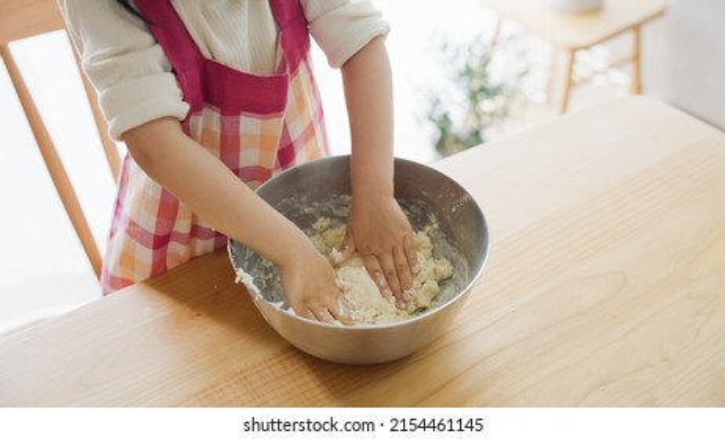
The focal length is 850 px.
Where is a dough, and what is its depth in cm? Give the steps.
Pixel: (367, 287)
Endpoints: (313, 240), (437, 293)
Apparent size = sqrt((437 - 313)**2 + (293 - 240)**2) = 135 px
Physical size ~ 14.6 cm
Depth = focal length * physical size / apparent size = 850 * 14.6 / 135 = 91.9 cm
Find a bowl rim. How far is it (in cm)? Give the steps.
Pixel: (391, 323)
Endpoints: (234, 270), (488, 245)
Apparent size = sqrt((488 - 234)**2 + (270 - 245)**2) = 255 px
Physical size ~ 25.4 cm
Depth = focal length * physical size / apparent size = 850 * 25.4 / 255 = 84.7 cm
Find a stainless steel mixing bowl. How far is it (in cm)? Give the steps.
Pixel: (421, 209)
Endpoints: (255, 281), (487, 231)
Apparent size = sqrt((487 - 255)**2 + (281 - 231)**2) = 237 px
Physical size ~ 25.5 cm
Depth = focal length * physical size / apparent size = 850 * 25.5 / 237 = 91.5 cm
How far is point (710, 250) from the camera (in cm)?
93.2
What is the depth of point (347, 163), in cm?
95.4
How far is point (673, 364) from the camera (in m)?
0.833
